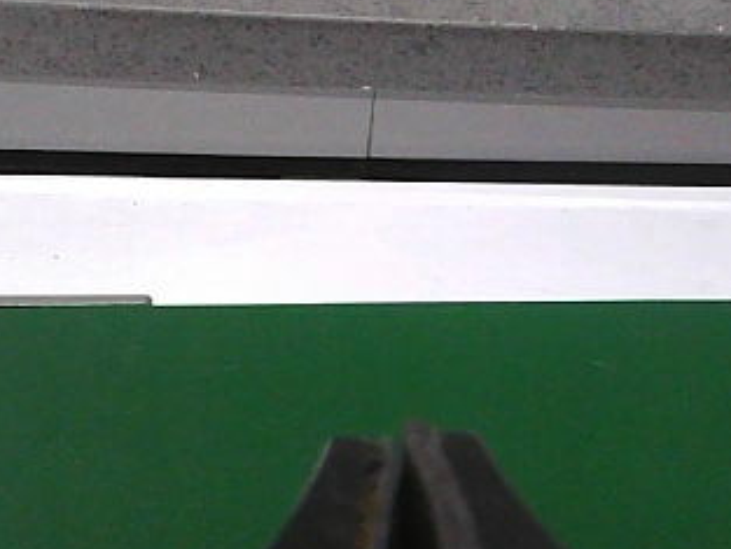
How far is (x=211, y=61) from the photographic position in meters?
0.561

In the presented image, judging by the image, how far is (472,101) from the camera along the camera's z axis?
593mm

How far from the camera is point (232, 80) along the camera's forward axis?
1.868 ft

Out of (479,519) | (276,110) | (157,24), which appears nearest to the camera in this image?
(479,519)

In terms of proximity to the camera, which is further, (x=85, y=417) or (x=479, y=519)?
(x=85, y=417)

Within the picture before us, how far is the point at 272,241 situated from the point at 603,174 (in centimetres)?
19.3

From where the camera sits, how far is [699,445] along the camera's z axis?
38.3 cm

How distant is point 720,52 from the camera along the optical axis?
0.574m

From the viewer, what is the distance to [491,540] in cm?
9.5

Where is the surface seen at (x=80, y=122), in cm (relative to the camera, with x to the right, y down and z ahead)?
(-14.5, -7.7, 58.6)

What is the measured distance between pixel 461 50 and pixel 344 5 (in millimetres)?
62

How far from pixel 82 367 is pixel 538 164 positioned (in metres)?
0.314

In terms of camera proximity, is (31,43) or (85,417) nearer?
(85,417)

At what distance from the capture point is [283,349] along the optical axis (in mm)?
407

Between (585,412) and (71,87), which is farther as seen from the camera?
(71,87)

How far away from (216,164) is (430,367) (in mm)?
246

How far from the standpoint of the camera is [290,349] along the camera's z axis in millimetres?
407

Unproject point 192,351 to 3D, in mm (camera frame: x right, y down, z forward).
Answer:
(-60, 27, 402)

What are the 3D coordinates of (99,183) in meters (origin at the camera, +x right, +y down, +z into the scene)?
(-0.137, -0.047, 0.592)

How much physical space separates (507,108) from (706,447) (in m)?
0.262

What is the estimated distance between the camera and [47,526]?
1.118 feet

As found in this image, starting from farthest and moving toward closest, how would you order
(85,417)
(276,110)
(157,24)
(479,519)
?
(276,110) → (157,24) → (85,417) → (479,519)

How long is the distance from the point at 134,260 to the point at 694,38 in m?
0.297
